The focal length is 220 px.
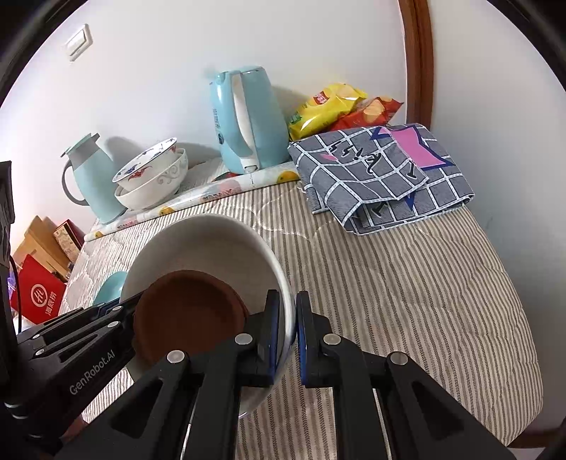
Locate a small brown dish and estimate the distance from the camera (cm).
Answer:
[188, 311], 11.7 cm

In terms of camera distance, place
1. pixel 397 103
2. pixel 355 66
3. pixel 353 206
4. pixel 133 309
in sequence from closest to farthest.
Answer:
pixel 133 309
pixel 353 206
pixel 397 103
pixel 355 66

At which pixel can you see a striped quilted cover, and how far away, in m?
[389, 301], 0.217 m

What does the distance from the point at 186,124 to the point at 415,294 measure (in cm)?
57.5

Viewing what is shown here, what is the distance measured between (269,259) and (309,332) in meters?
0.039

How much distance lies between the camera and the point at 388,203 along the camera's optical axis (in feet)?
0.942

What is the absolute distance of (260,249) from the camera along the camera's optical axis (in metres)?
0.111

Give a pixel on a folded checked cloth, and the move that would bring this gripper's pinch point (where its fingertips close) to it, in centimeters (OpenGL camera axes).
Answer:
(382, 173), offset (14.2, 13.7, -16.6)

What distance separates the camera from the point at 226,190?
37.0cm

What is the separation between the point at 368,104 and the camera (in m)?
0.326

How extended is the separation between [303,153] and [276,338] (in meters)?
0.285

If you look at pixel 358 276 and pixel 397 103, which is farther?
pixel 397 103

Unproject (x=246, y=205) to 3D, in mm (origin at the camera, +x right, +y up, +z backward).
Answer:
(-70, 61, -362)

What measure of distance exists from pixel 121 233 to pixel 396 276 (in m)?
0.543

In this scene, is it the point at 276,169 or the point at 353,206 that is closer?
the point at 353,206

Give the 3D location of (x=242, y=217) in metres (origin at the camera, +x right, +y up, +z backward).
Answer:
(-0.071, 0.037, -0.343)

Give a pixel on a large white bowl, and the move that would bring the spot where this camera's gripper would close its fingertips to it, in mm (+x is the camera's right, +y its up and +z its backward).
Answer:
(198, 241), offset (-60, 36, -8)

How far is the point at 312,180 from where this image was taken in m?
0.290

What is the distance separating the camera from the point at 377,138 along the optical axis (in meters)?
0.301

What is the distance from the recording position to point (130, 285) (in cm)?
12.2

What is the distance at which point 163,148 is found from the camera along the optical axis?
0.452m
